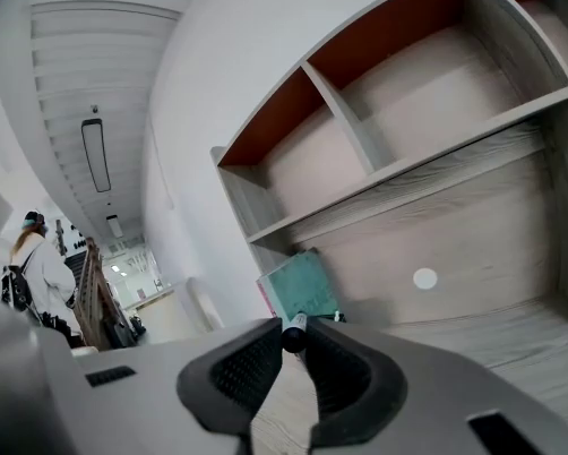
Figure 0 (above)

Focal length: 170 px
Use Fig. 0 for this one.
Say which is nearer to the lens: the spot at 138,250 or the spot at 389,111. The spot at 389,111 sits closer.
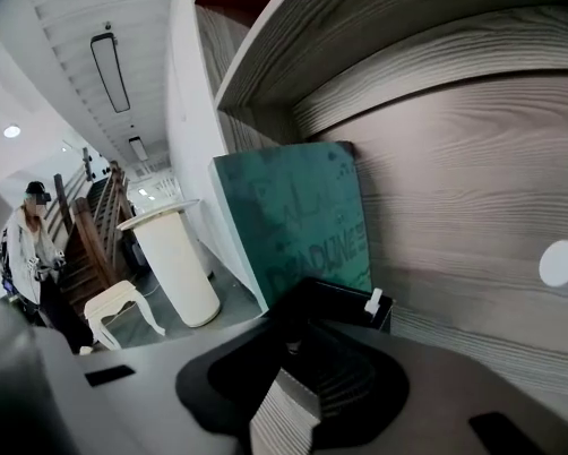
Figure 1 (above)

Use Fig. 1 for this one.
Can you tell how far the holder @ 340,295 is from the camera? Approximately 14.0 cm.
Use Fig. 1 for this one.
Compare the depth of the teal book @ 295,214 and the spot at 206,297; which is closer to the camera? The teal book @ 295,214 is closer to the camera.
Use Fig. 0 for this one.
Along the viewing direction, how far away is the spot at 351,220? 35.4 cm or so.
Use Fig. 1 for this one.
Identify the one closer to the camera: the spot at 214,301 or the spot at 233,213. The spot at 233,213 is nearer the lens.
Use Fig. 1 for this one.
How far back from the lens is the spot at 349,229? That's 20.1 cm.
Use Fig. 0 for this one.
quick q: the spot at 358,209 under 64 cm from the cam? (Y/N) Y
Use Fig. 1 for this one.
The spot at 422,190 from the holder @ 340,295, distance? The distance is about 13.8 cm.
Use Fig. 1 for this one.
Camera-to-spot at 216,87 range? Approximately 17.2 cm.
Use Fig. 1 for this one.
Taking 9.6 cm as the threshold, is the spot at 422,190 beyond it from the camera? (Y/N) Y
